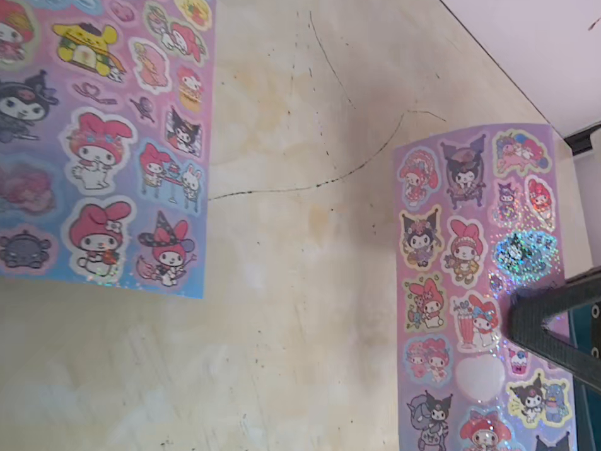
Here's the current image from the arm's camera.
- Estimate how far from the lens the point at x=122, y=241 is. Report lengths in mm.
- 176 mm
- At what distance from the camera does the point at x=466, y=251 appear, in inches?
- 7.5 in
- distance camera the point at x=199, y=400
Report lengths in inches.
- 7.1 in
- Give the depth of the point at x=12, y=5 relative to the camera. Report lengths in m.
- 0.179 m
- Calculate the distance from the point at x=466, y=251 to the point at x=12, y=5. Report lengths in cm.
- 19.4 cm
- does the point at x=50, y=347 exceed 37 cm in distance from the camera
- No
